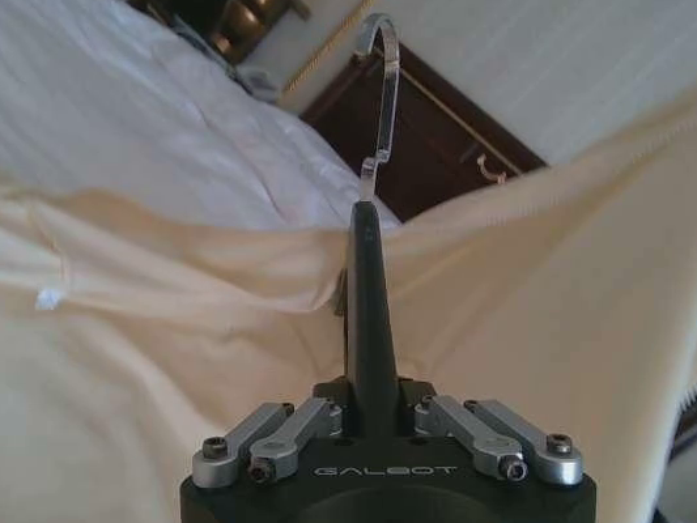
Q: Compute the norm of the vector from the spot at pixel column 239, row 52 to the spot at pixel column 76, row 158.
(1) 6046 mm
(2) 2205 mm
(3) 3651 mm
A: 2
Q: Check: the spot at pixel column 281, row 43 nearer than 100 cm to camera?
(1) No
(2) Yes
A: 1
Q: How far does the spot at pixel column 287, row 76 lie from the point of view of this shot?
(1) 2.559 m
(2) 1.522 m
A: 1
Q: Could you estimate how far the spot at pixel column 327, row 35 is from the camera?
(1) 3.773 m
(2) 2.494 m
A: 2
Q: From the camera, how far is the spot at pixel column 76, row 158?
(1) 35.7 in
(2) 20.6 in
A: 2
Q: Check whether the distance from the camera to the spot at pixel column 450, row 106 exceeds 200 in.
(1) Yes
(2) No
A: 2
